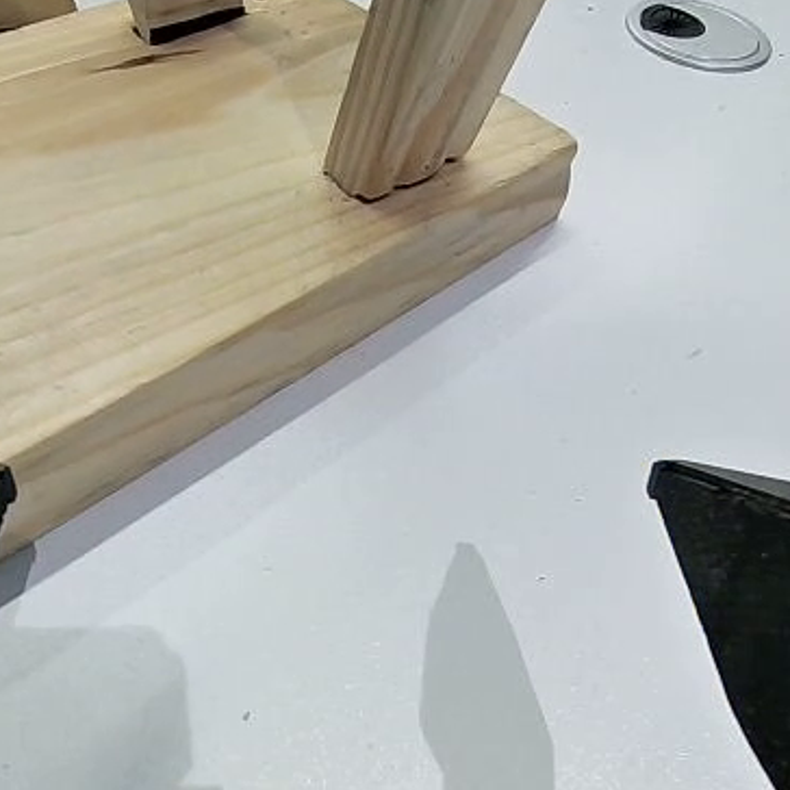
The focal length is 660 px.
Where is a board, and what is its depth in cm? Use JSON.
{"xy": [68, 220], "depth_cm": 15.1}
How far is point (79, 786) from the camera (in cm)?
11.2
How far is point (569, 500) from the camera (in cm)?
14.5
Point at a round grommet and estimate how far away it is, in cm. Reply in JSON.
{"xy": [691, 33], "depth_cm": 25.4}
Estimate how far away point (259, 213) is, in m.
0.16
